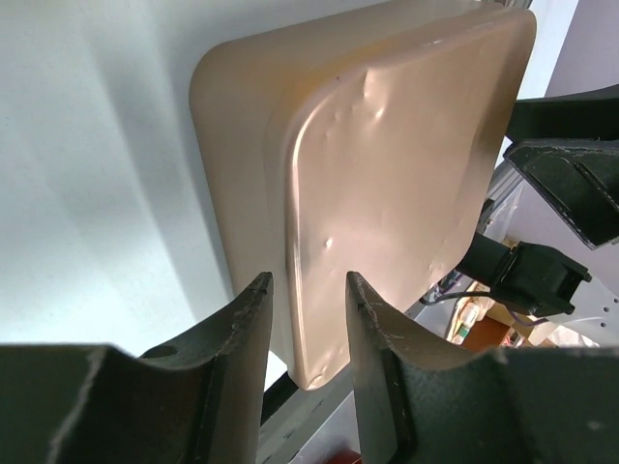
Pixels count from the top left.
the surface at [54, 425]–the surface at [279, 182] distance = 4.2in
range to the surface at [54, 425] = 1.2in
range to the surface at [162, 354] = 2.8in
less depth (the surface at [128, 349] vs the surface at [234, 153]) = The surface at [234, 153]
